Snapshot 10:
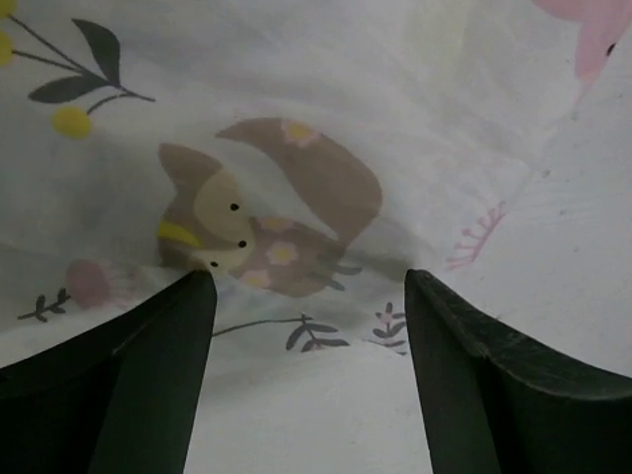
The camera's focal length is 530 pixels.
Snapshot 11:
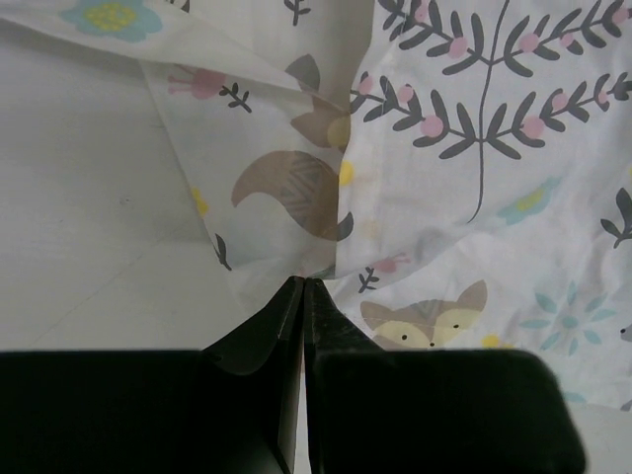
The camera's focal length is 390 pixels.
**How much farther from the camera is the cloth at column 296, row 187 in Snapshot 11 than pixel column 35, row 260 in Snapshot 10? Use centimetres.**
2.5 centimetres

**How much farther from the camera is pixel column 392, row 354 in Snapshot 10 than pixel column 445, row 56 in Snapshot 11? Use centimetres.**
5.0 centimetres

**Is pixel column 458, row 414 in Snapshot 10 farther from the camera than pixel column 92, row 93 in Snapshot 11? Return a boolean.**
false

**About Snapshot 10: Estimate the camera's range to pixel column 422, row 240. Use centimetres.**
about 15.6 centimetres

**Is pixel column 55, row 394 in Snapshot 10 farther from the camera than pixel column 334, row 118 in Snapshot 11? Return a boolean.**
false

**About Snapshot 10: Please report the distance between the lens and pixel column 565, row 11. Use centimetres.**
about 12.2 centimetres

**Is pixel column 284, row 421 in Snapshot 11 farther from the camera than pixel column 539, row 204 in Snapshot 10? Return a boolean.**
false

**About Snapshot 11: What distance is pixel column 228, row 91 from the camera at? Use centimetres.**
about 14.2 centimetres

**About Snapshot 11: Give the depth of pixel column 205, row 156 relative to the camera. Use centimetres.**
about 15.1 centimetres

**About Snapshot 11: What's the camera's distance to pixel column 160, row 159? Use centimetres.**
about 15.1 centimetres

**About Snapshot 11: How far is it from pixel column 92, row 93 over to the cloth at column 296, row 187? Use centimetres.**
about 8.4 centimetres

